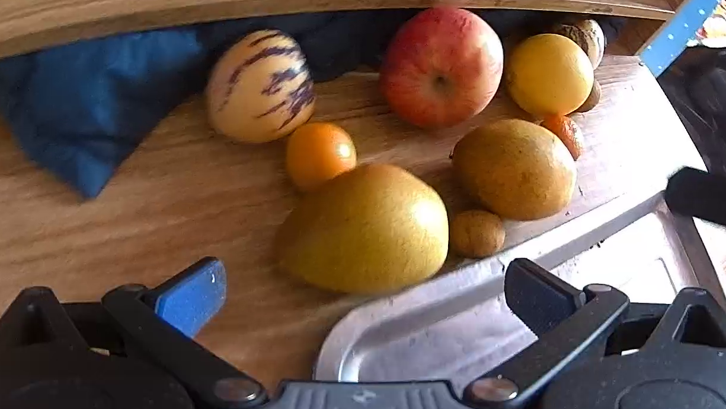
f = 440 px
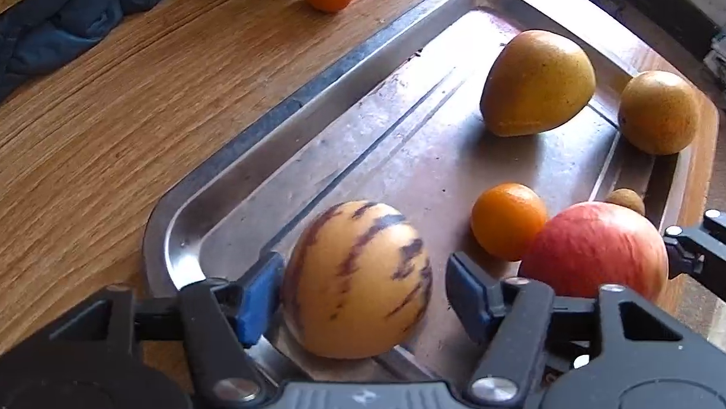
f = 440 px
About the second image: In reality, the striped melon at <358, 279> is 4 cm wide.
